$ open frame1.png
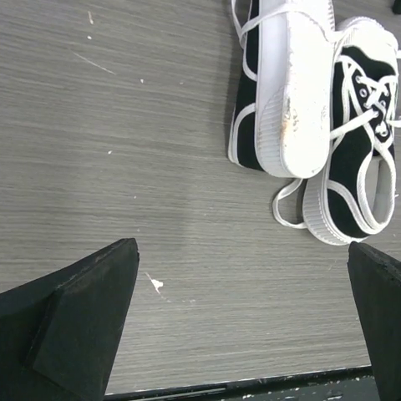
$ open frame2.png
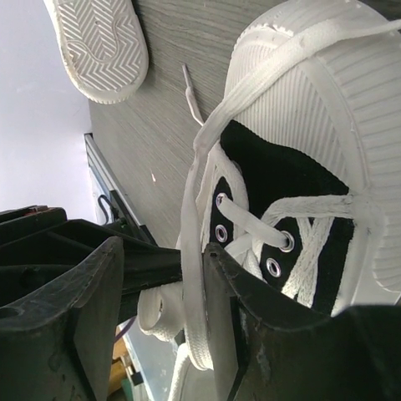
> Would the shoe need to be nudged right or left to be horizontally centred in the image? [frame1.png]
Left.
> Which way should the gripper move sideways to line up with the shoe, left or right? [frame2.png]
Left.
